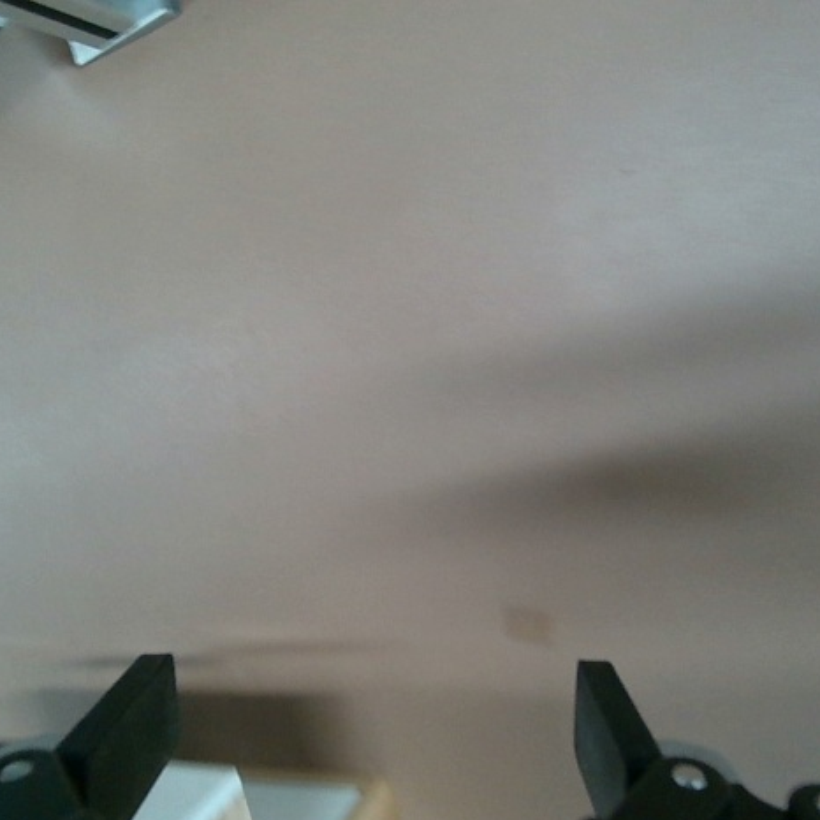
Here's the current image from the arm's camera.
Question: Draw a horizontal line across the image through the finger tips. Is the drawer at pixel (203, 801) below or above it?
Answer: below

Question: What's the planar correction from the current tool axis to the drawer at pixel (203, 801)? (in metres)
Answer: 0.108 meters to the left / 0.166 meters down

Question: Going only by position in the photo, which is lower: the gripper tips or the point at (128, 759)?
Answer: the point at (128, 759)

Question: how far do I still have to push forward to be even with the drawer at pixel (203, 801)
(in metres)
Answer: 0.184 meters

